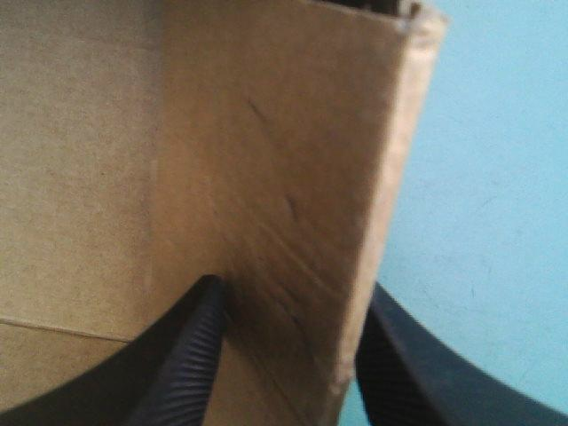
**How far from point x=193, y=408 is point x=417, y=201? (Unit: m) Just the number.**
0.161

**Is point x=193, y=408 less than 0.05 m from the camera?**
no

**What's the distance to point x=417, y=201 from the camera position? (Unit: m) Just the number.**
0.220

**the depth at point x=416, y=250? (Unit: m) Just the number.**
0.220

